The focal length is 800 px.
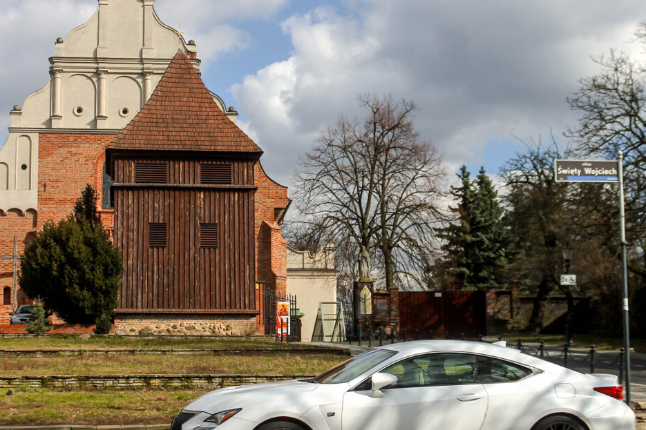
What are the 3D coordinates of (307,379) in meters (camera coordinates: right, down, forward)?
(-0.17, 1.84, 8.89)

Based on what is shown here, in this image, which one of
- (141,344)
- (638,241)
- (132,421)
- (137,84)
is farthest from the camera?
(137,84)

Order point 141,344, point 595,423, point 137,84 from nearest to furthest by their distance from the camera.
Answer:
point 595,423
point 141,344
point 137,84

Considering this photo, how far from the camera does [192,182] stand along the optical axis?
31563 millimetres

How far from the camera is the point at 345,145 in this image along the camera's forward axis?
49.1 meters

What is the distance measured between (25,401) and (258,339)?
15529mm

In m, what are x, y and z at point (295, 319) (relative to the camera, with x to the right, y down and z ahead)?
(-1.29, 4.87, 37.17)

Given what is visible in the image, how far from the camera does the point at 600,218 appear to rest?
108ft

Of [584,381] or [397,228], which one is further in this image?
[397,228]

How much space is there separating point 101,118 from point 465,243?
1038 inches

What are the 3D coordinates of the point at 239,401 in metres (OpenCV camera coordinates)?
(-0.80, 1.79, 7.63)

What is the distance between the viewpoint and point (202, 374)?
584 inches

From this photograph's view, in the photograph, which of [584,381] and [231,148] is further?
[231,148]

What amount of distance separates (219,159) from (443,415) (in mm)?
25063

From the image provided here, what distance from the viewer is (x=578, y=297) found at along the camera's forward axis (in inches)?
1768

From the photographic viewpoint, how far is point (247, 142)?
106ft

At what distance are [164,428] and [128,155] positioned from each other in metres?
22.5

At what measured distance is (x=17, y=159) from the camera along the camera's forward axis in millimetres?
47296

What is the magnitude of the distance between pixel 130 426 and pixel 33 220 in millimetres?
39577

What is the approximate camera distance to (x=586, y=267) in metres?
39.7

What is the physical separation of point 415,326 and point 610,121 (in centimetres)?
1615

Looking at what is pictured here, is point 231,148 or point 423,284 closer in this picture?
point 231,148

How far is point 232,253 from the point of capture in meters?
31.2
